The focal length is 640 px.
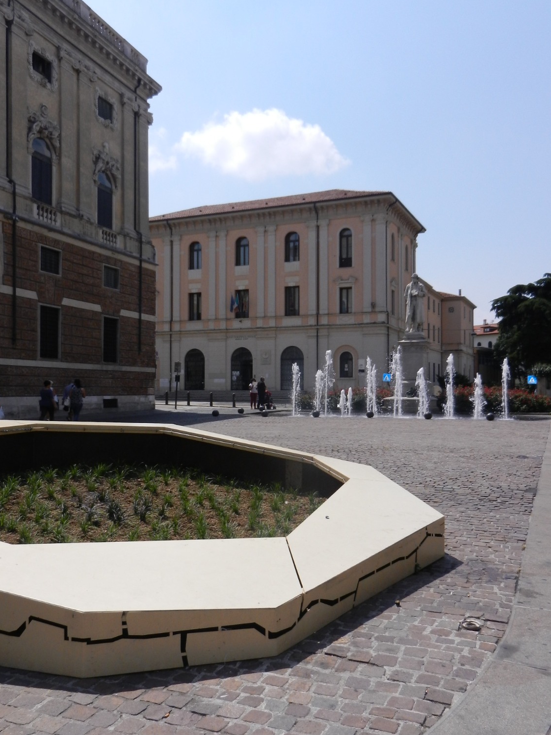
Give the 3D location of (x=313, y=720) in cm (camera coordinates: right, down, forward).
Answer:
(16, 146, 265)

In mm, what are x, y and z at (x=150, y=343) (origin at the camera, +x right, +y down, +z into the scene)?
(-5583, -1066, 28861)

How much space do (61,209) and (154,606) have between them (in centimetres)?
2252

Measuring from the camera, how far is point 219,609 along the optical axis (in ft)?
10.1

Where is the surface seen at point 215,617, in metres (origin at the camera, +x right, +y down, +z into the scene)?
(-0.29, 1.20, 3.08)

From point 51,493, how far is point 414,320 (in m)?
25.1

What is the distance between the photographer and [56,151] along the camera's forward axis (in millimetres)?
23319

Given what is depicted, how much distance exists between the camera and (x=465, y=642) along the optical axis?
3.45 meters

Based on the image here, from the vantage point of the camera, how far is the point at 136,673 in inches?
119

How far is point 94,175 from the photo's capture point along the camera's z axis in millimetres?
25472

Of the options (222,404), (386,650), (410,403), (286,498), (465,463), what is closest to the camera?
(386,650)

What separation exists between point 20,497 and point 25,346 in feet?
51.5

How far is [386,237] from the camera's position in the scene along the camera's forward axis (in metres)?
45.9

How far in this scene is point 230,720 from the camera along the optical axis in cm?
264

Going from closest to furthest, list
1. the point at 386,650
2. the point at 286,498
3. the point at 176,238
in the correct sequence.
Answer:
the point at 386,650, the point at 286,498, the point at 176,238

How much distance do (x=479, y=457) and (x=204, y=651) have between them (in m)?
9.73

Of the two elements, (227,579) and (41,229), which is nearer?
(227,579)

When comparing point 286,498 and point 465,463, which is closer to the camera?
point 286,498

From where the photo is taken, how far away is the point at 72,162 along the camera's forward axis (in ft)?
79.1

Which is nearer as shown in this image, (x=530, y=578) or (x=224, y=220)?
(x=530, y=578)

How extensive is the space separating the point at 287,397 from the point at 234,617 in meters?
42.4

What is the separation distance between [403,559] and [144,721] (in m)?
2.38

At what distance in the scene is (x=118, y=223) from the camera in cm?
2720
